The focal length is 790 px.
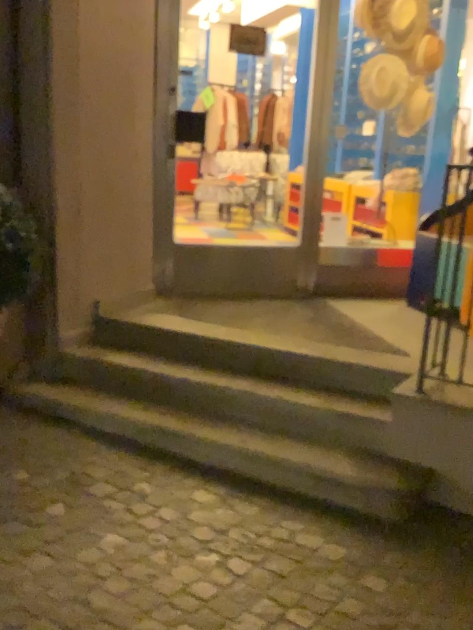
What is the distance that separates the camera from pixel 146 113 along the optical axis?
4242mm

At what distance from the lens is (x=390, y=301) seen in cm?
489

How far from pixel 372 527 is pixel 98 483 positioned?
103 centimetres

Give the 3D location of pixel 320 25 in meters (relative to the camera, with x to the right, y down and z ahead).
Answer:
(0.49, -1.69, 4.74)

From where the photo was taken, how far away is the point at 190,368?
3.71 meters

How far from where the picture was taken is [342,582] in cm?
243

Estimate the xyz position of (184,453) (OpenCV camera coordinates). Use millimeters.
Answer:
(-216, 567, 3217)

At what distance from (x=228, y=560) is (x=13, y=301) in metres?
1.64

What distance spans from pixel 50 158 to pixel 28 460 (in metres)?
1.38

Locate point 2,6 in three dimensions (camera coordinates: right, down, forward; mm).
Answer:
(-1023, -1348, 3584)

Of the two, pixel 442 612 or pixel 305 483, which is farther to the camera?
pixel 305 483

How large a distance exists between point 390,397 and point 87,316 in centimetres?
167

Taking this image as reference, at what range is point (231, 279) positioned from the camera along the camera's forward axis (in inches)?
193

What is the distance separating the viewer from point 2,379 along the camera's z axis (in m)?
3.74

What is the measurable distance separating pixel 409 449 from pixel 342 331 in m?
1.08

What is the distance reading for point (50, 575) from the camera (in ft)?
7.73

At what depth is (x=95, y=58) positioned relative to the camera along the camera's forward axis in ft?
12.6

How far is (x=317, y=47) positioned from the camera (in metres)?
4.72

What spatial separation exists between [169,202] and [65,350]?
1.23 meters
